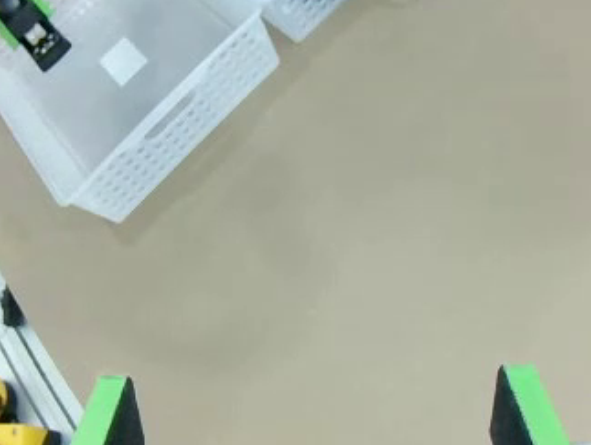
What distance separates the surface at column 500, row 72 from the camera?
Maybe 47.2 centimeters.
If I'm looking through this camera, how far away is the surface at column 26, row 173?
That's 60.5 centimeters.
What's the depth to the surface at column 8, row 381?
Roughly 69.8 centimeters.
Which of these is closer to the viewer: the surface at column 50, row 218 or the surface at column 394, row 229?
The surface at column 394, row 229 is closer.
